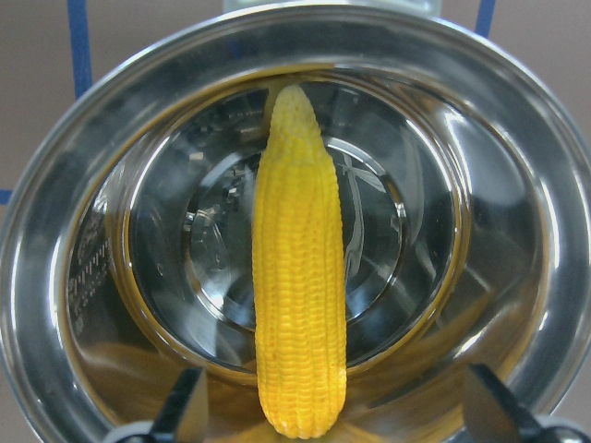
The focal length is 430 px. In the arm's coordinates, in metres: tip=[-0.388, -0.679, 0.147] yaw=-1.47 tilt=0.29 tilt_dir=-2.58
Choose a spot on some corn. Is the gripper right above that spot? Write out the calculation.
Corn: pixel (298, 268)
Spot straight below the gripper: (308, 303)
Offset right in the image ≈ -0.004 m
Offset up in the image ≈ 0.020 m
Image right, in the arm's axes = (cos(yaw), sin(yaw)) = (cos(-1.47), sin(-1.47)) = (0.101, -0.995)
Image up, in the arm's axes = (-sin(yaw), cos(yaw)) = (0.995, 0.101)
Move = offset right * image right + offset up * image up = -0.004 * (0.101, -0.995) + 0.020 * (0.995, 0.101) = (0.019, 0.006) m
New position = tip + move = (-0.388, -0.679) + (0.019, 0.006) = (-0.369, -0.673) m
Length of the move = sqrt(0.019^2 + 0.006^2) = 0.01992 m
Lined up (within 0.02 m)? 0.01992 < 0.02, so yes
